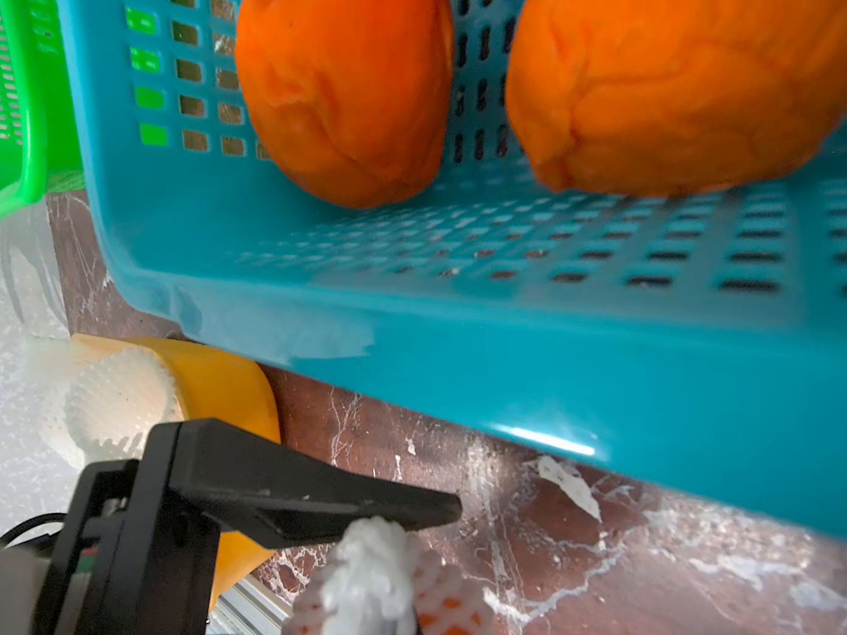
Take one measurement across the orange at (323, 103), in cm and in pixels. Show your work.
True span ≈ 6.4 cm
Endpoints: (246, 103), (447, 103)
Span in pixels = 447 - 246 = 201 px
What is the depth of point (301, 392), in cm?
25.7
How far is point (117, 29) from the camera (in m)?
0.13
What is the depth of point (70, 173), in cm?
25.6
